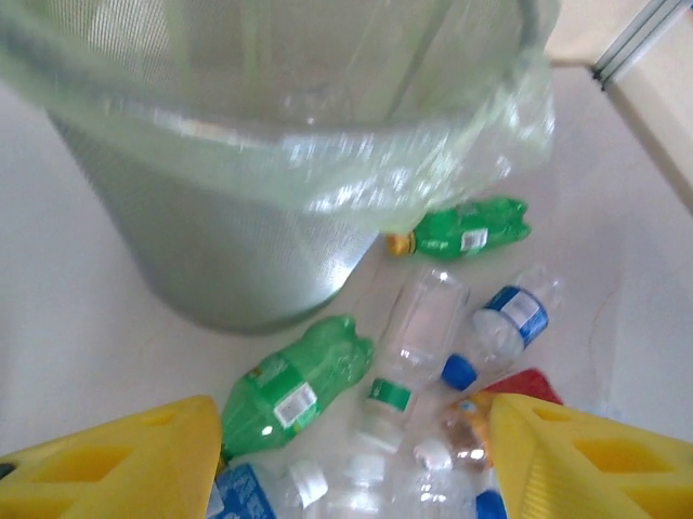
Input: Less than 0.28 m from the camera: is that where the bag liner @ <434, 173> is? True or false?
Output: True.
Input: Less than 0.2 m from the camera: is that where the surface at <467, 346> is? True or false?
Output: False.
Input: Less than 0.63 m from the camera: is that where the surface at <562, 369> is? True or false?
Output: True.
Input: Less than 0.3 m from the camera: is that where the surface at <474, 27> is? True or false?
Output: True.
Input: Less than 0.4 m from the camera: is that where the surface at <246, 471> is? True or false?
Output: True.
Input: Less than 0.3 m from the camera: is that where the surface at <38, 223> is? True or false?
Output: False.
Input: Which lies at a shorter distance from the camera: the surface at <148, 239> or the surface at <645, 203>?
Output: The surface at <148, 239>.
